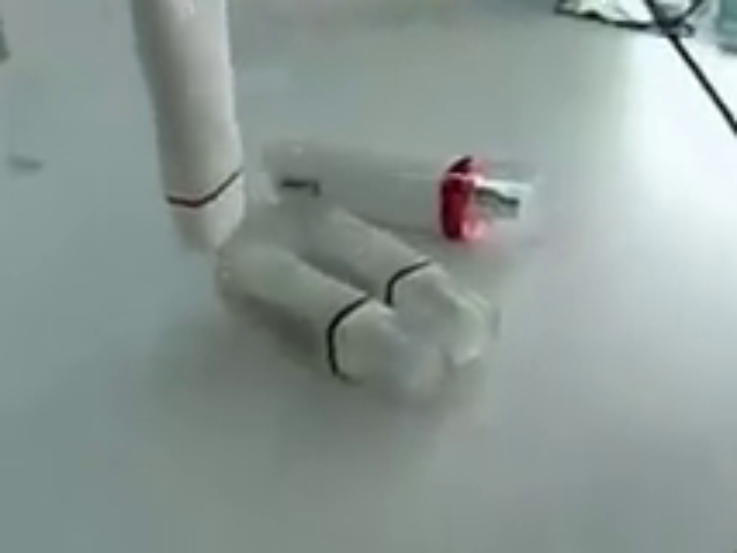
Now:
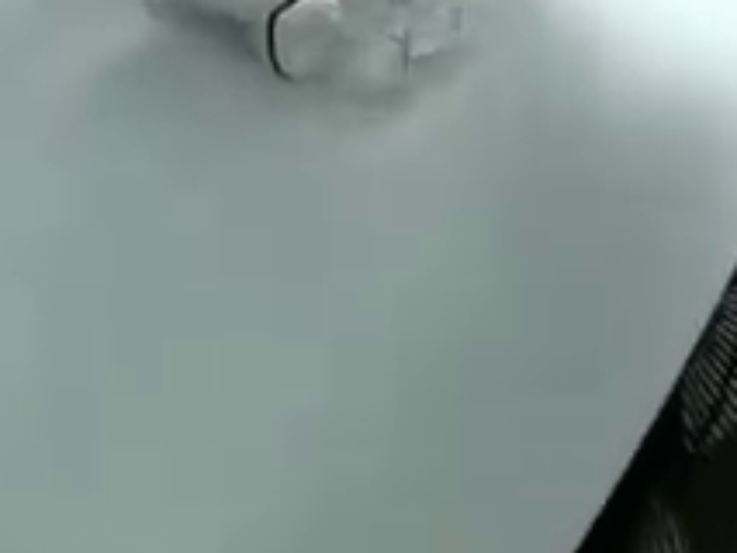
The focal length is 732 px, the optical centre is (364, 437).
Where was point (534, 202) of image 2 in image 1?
[556, 511]
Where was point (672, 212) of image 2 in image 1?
[678, 513]
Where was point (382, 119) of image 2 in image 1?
[427, 428]
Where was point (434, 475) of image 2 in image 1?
out of view
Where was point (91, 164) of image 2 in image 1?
[169, 450]
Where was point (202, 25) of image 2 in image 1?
[269, 321]
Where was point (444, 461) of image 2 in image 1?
out of view
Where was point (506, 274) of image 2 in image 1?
out of view
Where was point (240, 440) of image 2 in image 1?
out of view
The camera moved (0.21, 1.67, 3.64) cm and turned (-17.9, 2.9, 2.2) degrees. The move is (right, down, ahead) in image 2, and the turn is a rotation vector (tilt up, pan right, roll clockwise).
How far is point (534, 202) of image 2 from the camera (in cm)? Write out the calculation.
Match in image 1: (556, 511)
Lens distortion: too large to triangulate
Depth by eye ≈ 20.7 cm
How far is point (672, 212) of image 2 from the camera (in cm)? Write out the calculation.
Match in image 1: (678, 513)
Lens distortion: too large to triangulate
Depth by eye ≈ 20.5 cm
